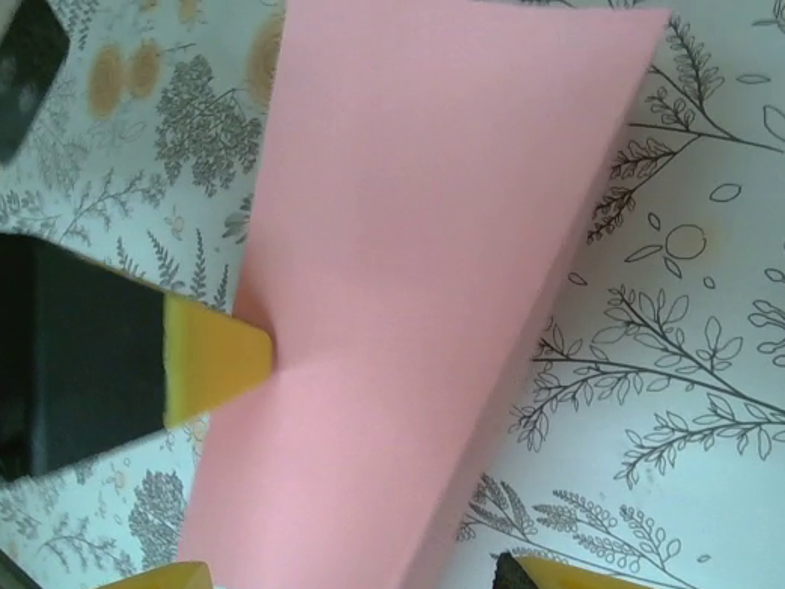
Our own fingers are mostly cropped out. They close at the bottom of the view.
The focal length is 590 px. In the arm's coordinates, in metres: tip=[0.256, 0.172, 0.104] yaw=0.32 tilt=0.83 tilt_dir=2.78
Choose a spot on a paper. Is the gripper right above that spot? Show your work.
Paper: at (422, 286)
Where the gripper would land: (571, 495)
Gap right in the image ~ -0.024 m
Gap up in the image ~ 0.058 m
Image right, in the arm's axes = (cos(yaw), sin(yaw)) = (cos(0.32), sin(0.32)) = (0.949, 0.315)
Image up, in the arm's axes = (-sin(yaw), cos(yaw)) = (-0.315, 0.949)
Move = gap right * image right + gap up * image up = -0.024 * (0.949, 0.315) + 0.058 * (-0.315, 0.949) = (-0.041, 0.047) m
Goal = tip + move = (0.256, 0.172) + (-0.041, 0.047) = (0.215, 0.219) m
Distance to move = sqrt((-0.041)**2 + 0.047**2) = 0.062 m
Lined up (within 0.02 m)? 0.062 >= 0.02, so no
